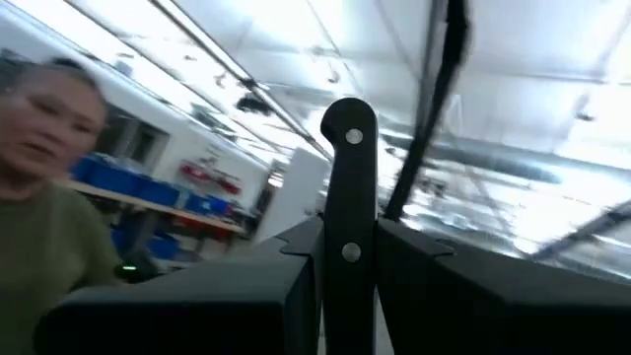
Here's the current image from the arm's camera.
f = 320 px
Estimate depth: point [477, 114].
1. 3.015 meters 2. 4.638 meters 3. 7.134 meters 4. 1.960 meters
1.

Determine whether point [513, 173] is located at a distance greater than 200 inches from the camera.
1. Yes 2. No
2.

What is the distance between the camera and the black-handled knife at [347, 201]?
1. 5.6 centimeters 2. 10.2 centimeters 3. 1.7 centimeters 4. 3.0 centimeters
2.

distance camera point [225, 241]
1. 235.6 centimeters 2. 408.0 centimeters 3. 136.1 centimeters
2.

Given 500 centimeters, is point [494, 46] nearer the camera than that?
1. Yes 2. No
1.

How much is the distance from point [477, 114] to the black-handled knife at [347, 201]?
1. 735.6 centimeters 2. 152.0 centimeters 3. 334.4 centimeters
3.

